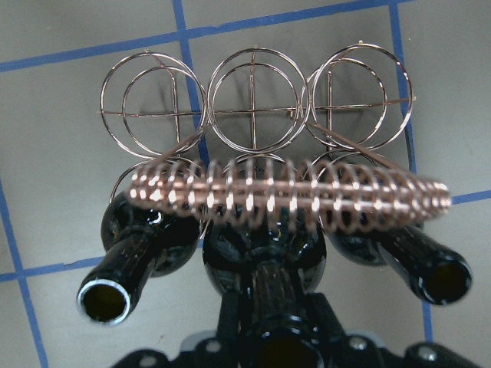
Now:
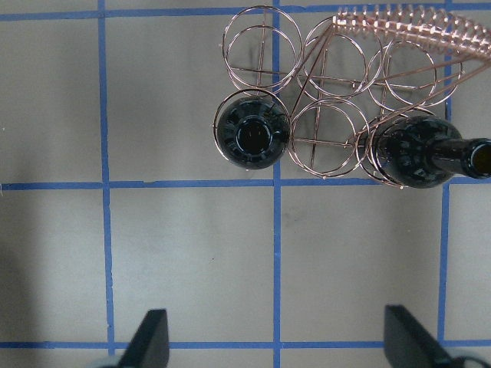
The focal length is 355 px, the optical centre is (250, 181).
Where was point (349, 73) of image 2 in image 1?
[283, 100]
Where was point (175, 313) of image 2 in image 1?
out of view
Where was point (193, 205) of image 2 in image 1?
hidden
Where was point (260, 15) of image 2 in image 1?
[164, 45]
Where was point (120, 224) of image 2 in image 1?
[46, 315]
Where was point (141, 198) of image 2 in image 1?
[65, 283]
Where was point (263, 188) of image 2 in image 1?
hidden
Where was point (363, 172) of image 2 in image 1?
hidden
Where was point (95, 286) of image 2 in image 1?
out of view
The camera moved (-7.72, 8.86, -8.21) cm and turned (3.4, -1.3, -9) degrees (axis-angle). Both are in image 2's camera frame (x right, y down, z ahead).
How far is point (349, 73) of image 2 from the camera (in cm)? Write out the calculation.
Same point in image 1: (283, 100)
Lens distortion: small
Corrected for the turn = (283, 100) rotated by (-3.4, 1.3, 9) degrees = (301, 128)
Disparity in y = 128 - 73 = 55 px
Pixels from centre = 128 - 181 = -53 px
Depth = (focal length * move down - pixels from centre * move ahead) / disparity = (355 * 8.86 - (-53) * (-8.21)) / 55 = (3145.3 - 435.13) / 55 = 2710.17 / 55 = 49.3 cm
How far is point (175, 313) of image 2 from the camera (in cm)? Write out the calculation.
Same point in image 1: out of view, so can't triangulate
Depth: about 51.8 cm
